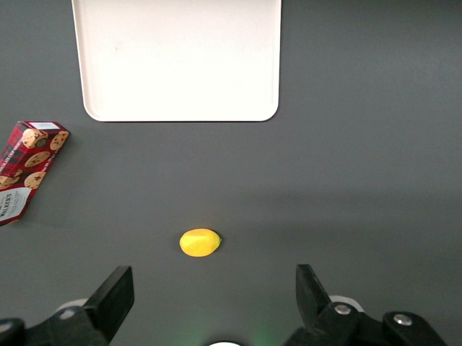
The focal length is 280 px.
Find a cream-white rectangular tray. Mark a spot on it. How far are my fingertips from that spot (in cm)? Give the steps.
Where the fingertips would meet: at (212, 266), depth: about 16.3 cm
Cream-white rectangular tray: at (161, 60), depth: about 53.3 cm
Ahead = object depth - fingertip depth = 53.3 - 16.3 = 37.0 cm
Right of the fingertips: about -12.5 cm
Down from the fingertips: about -27.4 cm
Total distance = sqrt(ahead^2 + right^2 + down^2) = sqrt(37.0^2 + (-12.5)^2 + (-27.4)^2) = 47.7 cm
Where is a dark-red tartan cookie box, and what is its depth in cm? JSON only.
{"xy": [34, 144], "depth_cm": 50.1}
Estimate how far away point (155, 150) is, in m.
0.572
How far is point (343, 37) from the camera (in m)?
0.515
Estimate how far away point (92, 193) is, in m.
0.598
